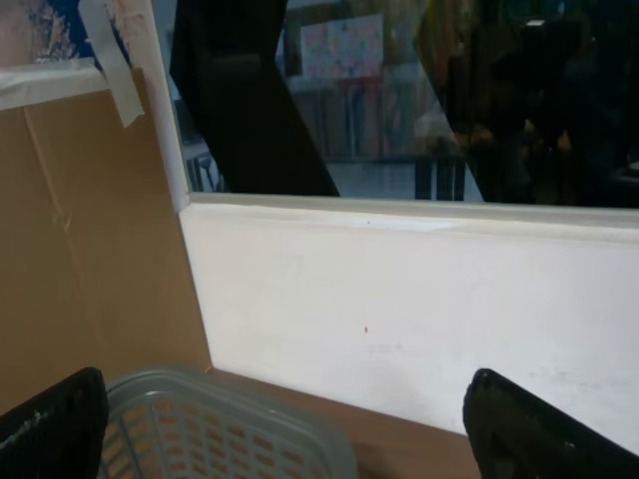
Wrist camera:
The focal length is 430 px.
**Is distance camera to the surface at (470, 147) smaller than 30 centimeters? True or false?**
false

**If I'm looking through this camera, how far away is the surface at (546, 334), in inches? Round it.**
approx. 24 inches

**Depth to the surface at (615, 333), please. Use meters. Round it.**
approx. 0.57 meters

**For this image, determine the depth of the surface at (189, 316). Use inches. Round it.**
approx. 32 inches

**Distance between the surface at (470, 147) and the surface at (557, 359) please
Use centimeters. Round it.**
approx. 31 centimeters

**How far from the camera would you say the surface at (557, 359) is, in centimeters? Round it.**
approx. 61 centimeters

